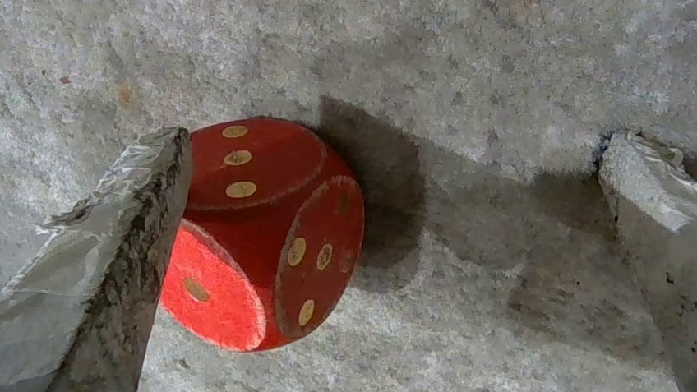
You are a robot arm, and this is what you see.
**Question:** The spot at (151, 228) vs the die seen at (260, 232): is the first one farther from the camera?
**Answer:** no

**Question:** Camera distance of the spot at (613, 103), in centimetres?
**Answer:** Seen from the camera, the spot at (613, 103) lies at a depth of 11.3cm.

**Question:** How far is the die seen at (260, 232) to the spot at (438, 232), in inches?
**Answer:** The die seen at (260, 232) and the spot at (438, 232) sit about 2.2in from each other.

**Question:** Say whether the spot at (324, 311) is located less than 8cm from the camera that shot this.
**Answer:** no

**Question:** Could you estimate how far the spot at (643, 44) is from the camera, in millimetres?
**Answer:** The camera is separated from the spot at (643, 44) by 105mm.

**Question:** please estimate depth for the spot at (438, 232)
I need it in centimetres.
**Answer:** The spot at (438, 232) is at a depth of 15.4cm.

